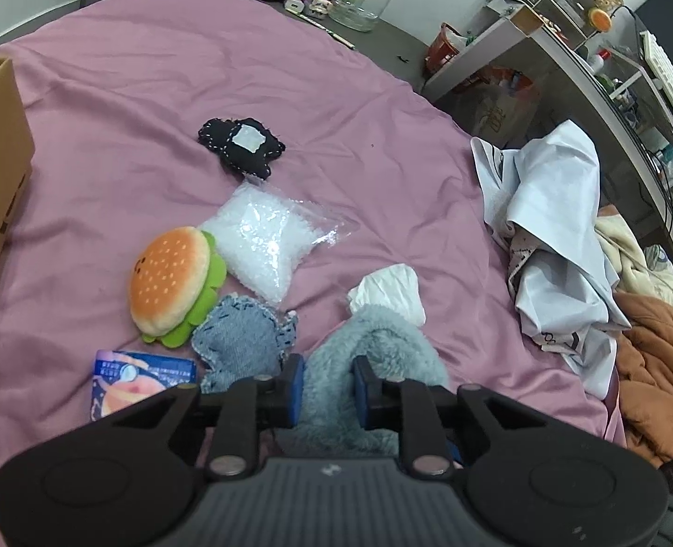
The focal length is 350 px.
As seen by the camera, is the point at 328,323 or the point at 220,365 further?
the point at 328,323

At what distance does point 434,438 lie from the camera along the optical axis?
68 millimetres

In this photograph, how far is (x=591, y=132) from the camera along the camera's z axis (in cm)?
69.1

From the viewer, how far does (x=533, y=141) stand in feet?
1.420

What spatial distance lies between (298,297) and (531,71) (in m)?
0.832

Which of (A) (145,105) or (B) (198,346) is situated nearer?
(B) (198,346)

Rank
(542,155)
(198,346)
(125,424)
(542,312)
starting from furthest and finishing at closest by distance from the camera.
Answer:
(542,155) > (542,312) > (198,346) > (125,424)

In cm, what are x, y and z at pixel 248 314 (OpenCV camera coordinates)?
(-4.4, 2.0, 17.0)

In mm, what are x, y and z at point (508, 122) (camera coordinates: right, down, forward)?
(422, -373, 723)

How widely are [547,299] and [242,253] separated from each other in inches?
12.23

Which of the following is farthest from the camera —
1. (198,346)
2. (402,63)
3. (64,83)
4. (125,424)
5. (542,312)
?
(402,63)

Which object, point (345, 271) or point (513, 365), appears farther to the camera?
point (513, 365)

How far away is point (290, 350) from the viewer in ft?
0.634

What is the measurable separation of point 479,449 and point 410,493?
0.028 m

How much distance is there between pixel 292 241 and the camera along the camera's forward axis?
20.6 cm

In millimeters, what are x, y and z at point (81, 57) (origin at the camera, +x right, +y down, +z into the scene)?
(-244, -211, 217)

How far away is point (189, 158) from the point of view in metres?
0.229

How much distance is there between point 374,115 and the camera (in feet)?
1.187

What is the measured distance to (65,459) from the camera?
4.7 centimetres

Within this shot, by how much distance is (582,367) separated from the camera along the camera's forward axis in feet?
1.158

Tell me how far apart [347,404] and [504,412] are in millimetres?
72

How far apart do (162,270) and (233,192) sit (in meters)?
0.096

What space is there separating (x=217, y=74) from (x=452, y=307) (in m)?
0.308
